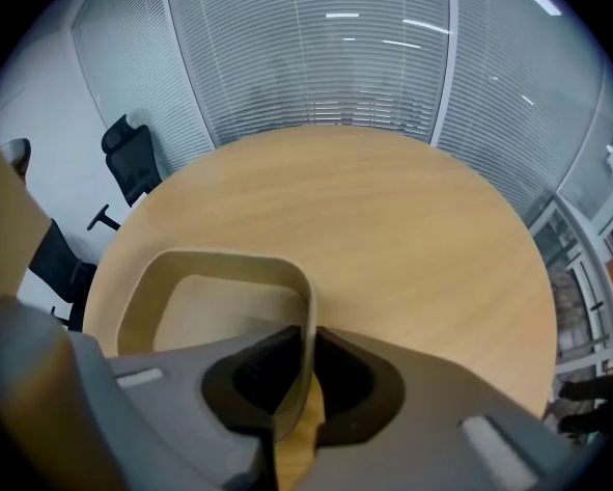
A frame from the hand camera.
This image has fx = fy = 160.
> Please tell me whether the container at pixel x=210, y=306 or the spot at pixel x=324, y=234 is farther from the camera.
The farther one is the spot at pixel x=324, y=234.
